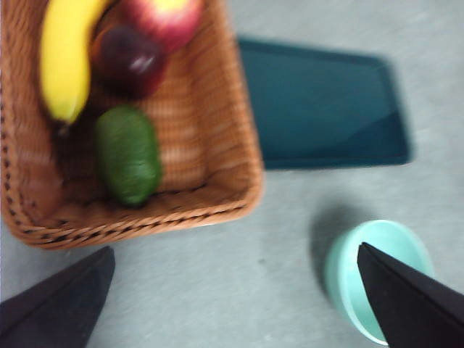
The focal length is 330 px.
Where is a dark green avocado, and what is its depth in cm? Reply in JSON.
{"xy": [130, 154], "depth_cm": 26.5}
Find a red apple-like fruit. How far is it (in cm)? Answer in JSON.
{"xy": [162, 15], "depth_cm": 28.4}
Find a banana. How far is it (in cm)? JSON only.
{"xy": [64, 54], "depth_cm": 26.7}
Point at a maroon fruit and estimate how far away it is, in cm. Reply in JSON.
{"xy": [131, 59], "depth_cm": 26.8}
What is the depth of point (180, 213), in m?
0.261
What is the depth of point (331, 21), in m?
0.463
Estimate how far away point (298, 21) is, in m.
0.439
